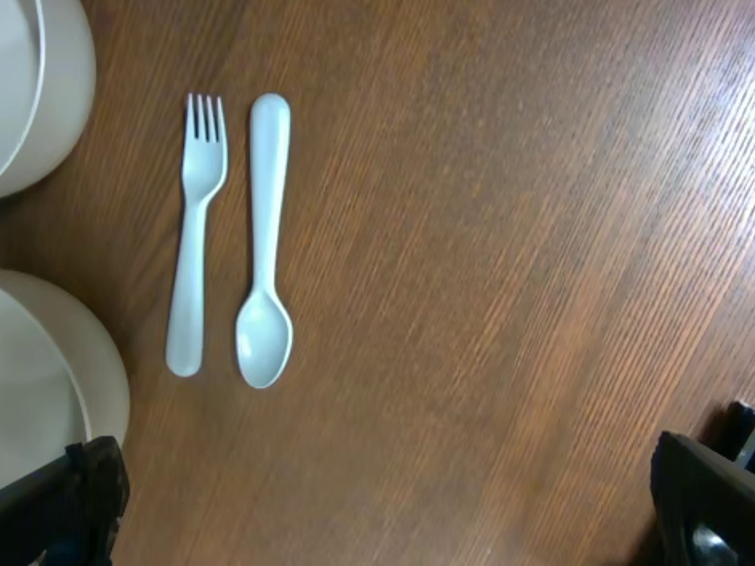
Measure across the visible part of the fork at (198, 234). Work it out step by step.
Actual size ≈ 16.2 cm
Edges: (186, 376), (210, 96)
Size in the image = √((210 - 186)² + (376 - 96)²) = 281 px
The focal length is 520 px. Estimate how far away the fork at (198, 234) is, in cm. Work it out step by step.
Depth = focal length × actual size / size in the image = 520 × 16.2 / 281 = 30.0 cm
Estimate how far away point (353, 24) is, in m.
0.271
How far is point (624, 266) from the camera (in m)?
0.272
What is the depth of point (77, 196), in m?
0.307
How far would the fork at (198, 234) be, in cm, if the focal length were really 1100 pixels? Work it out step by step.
Depth = focal length × actual size / size in the image = 1100 × 16.2 / 281 = 63.4 cm
